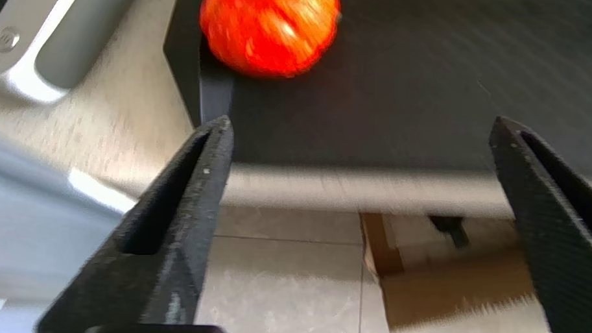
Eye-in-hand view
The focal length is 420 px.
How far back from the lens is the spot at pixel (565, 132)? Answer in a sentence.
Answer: The spot at pixel (565, 132) sits 24 cm from the camera.
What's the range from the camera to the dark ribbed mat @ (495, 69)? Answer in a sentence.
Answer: From the lens, the dark ribbed mat @ (495, 69) is about 27 cm away.
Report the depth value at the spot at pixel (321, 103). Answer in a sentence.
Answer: The spot at pixel (321, 103) has a depth from the camera of 29 cm.
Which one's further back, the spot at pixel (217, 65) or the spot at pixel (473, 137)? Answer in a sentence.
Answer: Comparing how far the spot at pixel (217, 65) and the spot at pixel (473, 137) are from the camera, the farther is the spot at pixel (217, 65).
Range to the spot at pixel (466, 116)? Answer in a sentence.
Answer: Looking through the camera, the spot at pixel (466, 116) is about 27 cm away.
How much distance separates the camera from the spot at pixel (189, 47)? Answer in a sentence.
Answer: Relative to the camera, the spot at pixel (189, 47) sits at a depth of 30 cm.
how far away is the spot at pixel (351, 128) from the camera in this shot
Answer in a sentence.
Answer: The z-distance from the camera to the spot at pixel (351, 128) is 28 cm.
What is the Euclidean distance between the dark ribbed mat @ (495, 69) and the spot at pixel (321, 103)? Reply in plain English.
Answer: Straight-line distance, the dark ribbed mat @ (495, 69) to the spot at pixel (321, 103): 12 cm.
